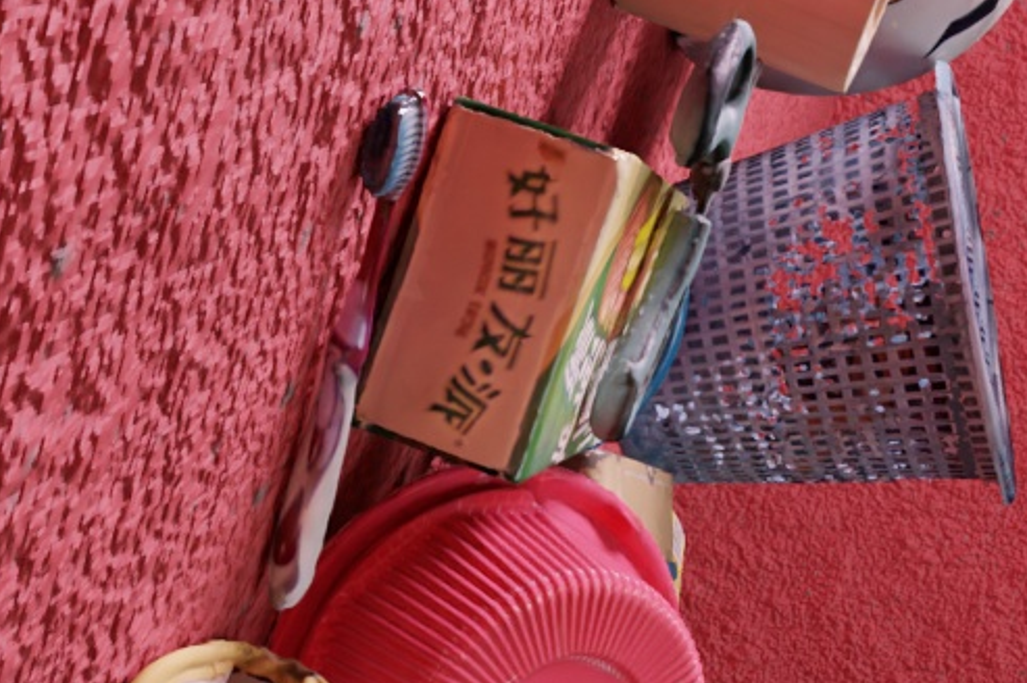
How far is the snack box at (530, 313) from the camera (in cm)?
71.8
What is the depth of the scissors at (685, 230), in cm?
70.2
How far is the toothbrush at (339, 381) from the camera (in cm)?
57.5
